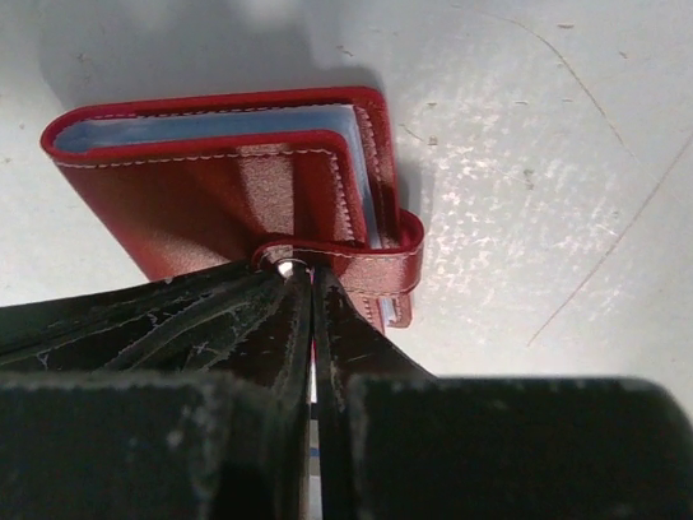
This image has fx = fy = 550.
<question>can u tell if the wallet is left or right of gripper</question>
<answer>left</answer>
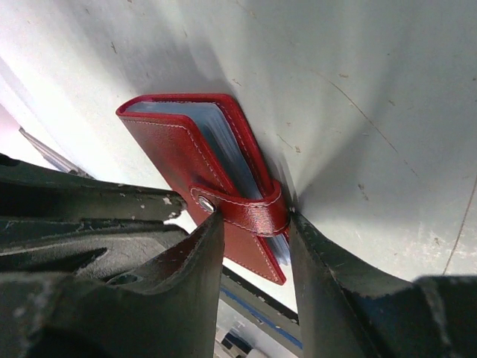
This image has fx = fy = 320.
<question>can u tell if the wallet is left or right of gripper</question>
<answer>left</answer>
